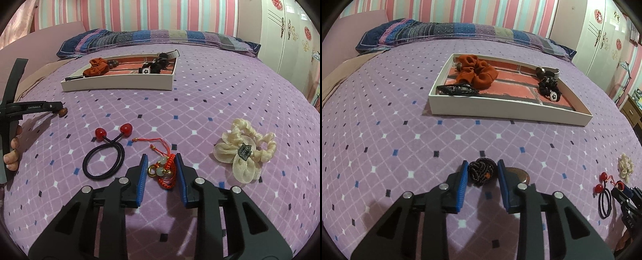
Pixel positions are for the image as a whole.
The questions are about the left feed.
**Estimate the distance from the camera to the cream scrunchie at pixel (245, 155). No need to be exact.**
11 cm

**Estimate the distance from the camera to pixel (159, 115). No need to be exact.**
18 cm

**Estimate the distance from the camera to pixel (114, 170). No need to be exact.**
12 cm

